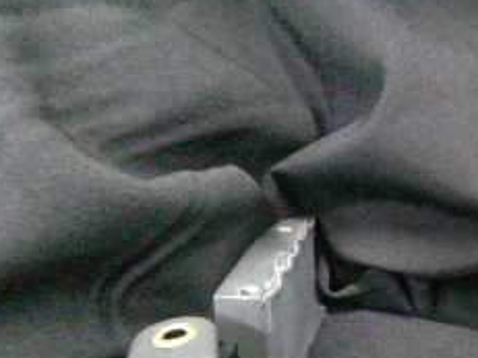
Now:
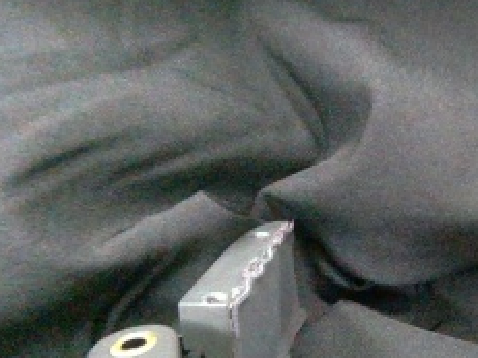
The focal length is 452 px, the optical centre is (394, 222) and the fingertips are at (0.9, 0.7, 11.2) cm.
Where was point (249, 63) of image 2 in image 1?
[252, 26]
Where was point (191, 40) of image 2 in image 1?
out of view
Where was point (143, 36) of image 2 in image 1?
out of view
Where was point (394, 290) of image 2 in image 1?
[399, 289]
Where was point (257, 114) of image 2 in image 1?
[260, 84]
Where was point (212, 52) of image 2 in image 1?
[213, 10]
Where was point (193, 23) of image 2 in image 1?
out of view
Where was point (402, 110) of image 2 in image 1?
[417, 90]
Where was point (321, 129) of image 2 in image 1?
[326, 106]
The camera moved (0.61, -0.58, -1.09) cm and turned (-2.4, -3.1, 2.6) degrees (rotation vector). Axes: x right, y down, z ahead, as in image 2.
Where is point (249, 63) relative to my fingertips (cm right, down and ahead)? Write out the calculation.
Match in image 1: (252, 26)
Lens distortion: small
Without the rotation = (252, 26) rotated by (2.4, 3.1, -2.6) degrees = (267, 13)
Disparity in y = 13 - 63 = -50 px
Pixels from centre = 13 - 222 = -209 px
Depth = (focal length × move down - pixels from centre × move ahead) / disparity = (452 × (-0.58) - (-209) × (-1.09)) / (-50) = (-262.16 - 227.81) / (-50) = -489.97 / (-50) = 9.8 cm
Right of the camera = (x - centre x) × depth / focal length = (249 - 394) × 9.8 / 452 = -3.1 cm
Down from the camera = (y - centre y) × depth / focal length = (63 - 222) × 9.8 / 452 = -3.4 cm
Offset = (right, down, depth) - fingertips = (-3.1, -3.4, 9.8) - (0.9, 0.7, 11.2) = (-4.0, -4.1, -1.4) cm
Would closing now pinch that exact spot? no
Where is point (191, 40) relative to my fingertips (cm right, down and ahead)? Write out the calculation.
Match in image 1: out of view, so can't triangulate
Estimated depth ≈ 9.9 cm
Right of the camera = (x - centre x) × depth / focal length = (191 - 394) × 9.9 / 452 = -4.4 cm
Down from the camera = (y - centre y) × depth / focal length = (40 - 222) × 9.9 / 452 = -4.0 cm
Offset = (right, down, depth) - fingertips = (-4.4, -4.0, 9.9) - (0.9, 0.7, 11.2) = (-5.3, -4.7, -1.3) cm
Would closing now pinch that exact spot? no
